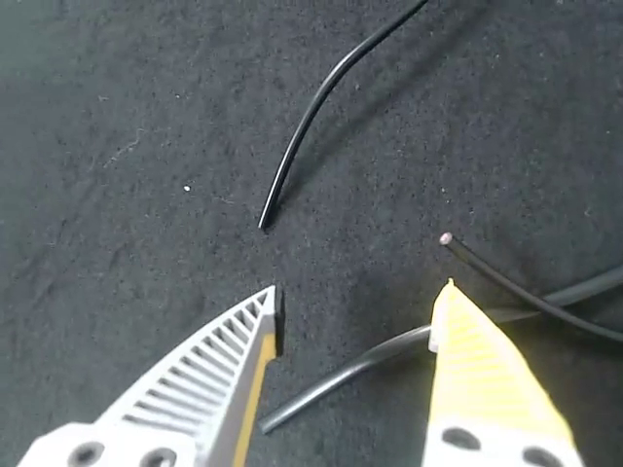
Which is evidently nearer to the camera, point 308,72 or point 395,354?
point 395,354

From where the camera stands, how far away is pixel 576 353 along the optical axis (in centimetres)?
12.8

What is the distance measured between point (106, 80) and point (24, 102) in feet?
0.15

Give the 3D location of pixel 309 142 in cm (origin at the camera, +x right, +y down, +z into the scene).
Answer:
(0.3, -3.2, 16.8)

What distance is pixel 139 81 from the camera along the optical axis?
7.80 inches

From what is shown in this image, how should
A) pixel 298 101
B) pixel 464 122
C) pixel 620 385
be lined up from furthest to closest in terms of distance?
pixel 298 101, pixel 464 122, pixel 620 385

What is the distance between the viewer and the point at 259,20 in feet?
0.61

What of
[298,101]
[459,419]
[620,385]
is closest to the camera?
[459,419]

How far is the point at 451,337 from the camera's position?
0.340ft

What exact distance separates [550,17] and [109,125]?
0.18 m

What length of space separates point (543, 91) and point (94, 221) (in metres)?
0.18

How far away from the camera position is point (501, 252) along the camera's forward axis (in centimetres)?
14.0

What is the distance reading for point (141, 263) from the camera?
17.7 cm

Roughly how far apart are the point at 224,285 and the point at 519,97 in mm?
122

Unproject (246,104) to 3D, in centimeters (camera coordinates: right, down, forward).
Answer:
(-2.2, -5.0, 17.9)

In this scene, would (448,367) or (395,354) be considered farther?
(395,354)

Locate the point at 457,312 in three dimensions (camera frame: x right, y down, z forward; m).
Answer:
(0.039, 0.021, 0.112)

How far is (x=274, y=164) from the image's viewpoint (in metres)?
0.17

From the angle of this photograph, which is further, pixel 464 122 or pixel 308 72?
pixel 308 72

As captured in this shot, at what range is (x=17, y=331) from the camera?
187mm

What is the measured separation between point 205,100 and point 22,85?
0.10 meters

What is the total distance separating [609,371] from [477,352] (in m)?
0.06

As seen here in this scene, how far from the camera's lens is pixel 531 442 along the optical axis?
0.07 meters
